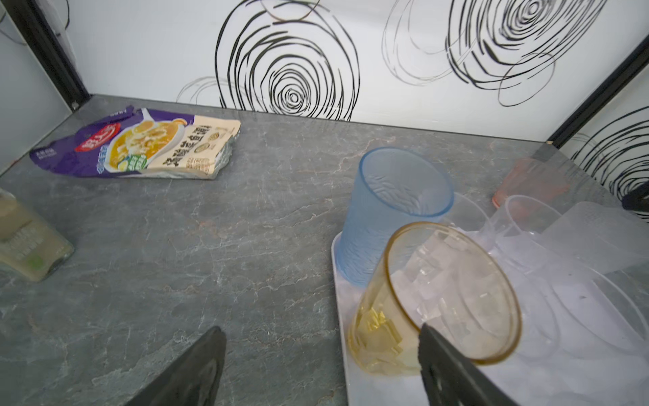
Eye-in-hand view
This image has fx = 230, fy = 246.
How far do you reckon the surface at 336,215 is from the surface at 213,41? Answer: 40.8cm.
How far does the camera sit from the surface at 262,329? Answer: 23.3cm.
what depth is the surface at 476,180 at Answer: 46.5cm.
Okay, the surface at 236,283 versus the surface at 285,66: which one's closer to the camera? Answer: The surface at 236,283.
